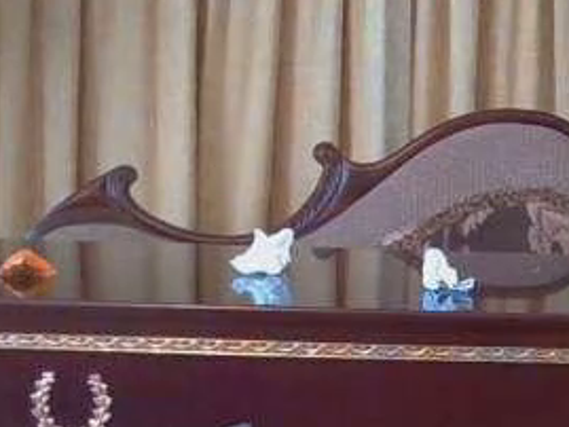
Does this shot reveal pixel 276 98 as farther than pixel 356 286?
Yes

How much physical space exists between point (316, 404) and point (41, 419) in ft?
0.765

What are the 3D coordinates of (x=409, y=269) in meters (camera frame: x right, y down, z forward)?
(0.135, 0.060, 0.884)

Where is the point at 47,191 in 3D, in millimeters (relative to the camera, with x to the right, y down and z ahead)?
(-786, -72, 2948)

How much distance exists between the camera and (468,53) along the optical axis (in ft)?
9.005

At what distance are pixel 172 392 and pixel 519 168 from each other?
1.647 m

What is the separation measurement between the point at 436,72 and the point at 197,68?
0.797 metres

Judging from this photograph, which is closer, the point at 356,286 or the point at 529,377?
the point at 529,377

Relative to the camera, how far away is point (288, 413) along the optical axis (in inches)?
27.35

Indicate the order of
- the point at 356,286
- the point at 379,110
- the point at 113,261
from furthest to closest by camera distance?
the point at 379,110 > the point at 113,261 > the point at 356,286

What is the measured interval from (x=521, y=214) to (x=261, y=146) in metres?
1.105

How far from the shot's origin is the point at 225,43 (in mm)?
2880

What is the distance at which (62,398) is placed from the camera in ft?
2.368

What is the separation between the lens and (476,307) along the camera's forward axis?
2.247 feet

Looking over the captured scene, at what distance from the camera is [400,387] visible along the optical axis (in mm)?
677

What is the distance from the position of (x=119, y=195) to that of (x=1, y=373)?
1663 millimetres

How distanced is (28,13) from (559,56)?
5.834 feet

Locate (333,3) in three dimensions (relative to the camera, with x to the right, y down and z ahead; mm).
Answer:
(167, -692, 2763)

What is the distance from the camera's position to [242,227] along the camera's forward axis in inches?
112.51

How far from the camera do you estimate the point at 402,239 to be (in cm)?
202.0

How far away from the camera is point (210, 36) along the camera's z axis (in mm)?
2857

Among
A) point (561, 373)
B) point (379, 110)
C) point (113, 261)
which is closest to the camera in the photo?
point (561, 373)

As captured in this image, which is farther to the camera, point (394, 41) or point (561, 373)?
point (394, 41)
